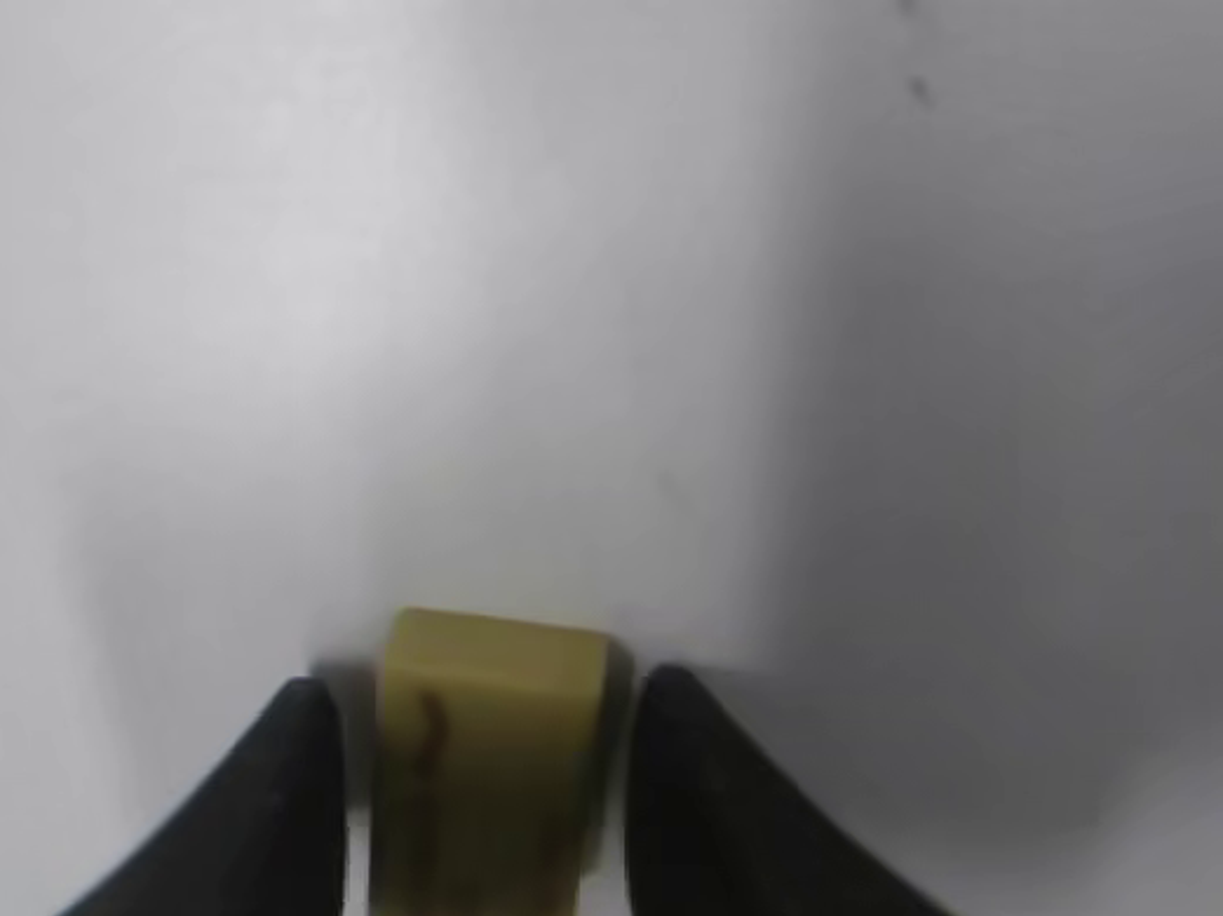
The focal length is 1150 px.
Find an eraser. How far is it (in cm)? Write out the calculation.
Position in the image: (480, 778)
Endpoints: (375, 772), (595, 796)
Size in the image = √((595 - 375)² + (796 - 772)²) = 221 px
True size ≈ 2.0 cm
Depth = focal length · true size / size in the image = 1150 · 2.0 / 221 = 10.4 cm
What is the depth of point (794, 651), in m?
0.110
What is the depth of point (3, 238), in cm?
10.2
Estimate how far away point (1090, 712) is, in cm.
11.0
